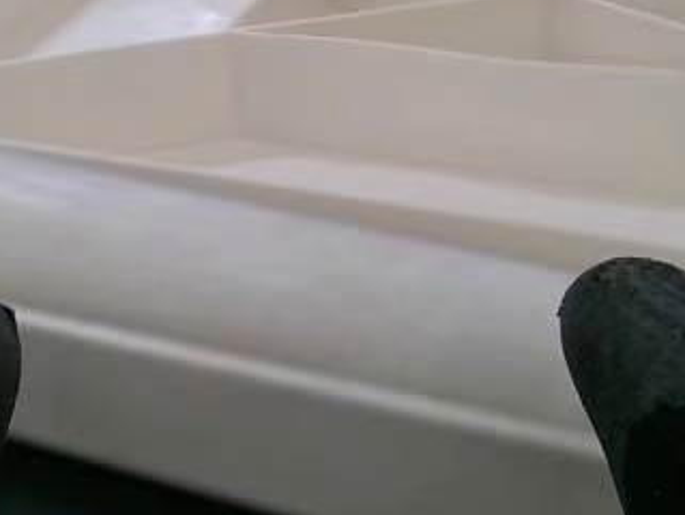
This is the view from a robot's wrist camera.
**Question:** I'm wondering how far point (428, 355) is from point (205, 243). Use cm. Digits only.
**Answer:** 4.2

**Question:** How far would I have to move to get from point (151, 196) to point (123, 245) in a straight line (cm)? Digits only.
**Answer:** 1.1

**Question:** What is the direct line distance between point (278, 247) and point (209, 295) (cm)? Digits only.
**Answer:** 1.4

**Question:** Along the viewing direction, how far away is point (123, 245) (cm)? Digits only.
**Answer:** 15.0

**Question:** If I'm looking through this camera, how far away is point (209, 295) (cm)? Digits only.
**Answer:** 14.5

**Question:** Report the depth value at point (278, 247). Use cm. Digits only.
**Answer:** 14.8

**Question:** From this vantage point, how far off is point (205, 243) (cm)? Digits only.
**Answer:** 14.9

